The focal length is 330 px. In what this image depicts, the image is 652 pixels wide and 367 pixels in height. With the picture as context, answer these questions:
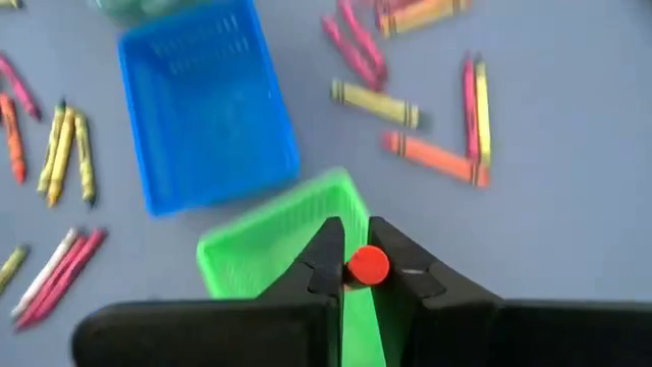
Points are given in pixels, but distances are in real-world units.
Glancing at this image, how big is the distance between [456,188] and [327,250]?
0.213 m

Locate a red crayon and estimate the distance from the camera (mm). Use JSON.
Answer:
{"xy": [368, 266], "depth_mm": 75}

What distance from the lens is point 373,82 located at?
28.4 centimetres

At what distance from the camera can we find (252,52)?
0.305 meters

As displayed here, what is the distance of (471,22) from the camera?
29.0 cm

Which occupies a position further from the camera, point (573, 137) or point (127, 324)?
point (573, 137)

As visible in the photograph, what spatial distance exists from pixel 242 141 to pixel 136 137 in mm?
83

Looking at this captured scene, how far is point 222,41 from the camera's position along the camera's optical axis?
0.289 meters

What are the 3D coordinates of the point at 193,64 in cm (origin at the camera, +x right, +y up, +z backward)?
(-12.1, 10.8, -30.2)

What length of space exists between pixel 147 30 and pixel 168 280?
0.204 metres

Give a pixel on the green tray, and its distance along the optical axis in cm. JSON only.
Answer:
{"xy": [285, 245], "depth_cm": 27.0}

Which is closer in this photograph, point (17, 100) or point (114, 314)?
point (114, 314)

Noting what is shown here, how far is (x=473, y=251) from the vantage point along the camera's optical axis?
0.254 m

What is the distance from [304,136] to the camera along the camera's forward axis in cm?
28.7

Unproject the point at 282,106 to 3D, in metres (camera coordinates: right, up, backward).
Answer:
(-0.030, 0.054, -0.234)

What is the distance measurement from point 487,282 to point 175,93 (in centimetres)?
31.1

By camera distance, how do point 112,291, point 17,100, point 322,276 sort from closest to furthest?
point 322,276
point 112,291
point 17,100

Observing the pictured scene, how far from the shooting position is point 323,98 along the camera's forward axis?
0.958 ft

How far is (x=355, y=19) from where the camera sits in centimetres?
29.6
